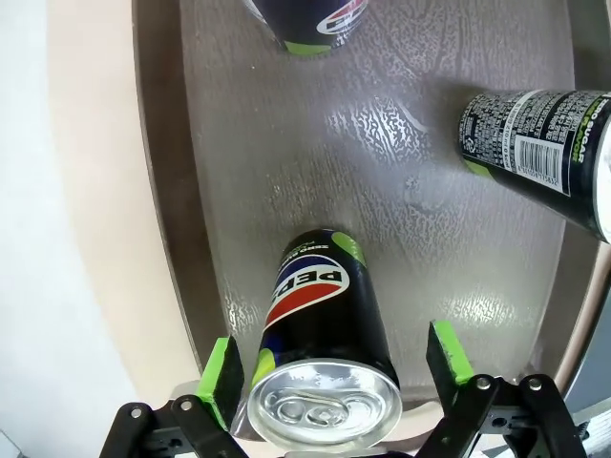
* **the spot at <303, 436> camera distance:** 10.9 centimeters
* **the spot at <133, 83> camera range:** 17.4 centimeters
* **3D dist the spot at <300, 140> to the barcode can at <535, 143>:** 12.3 centimeters
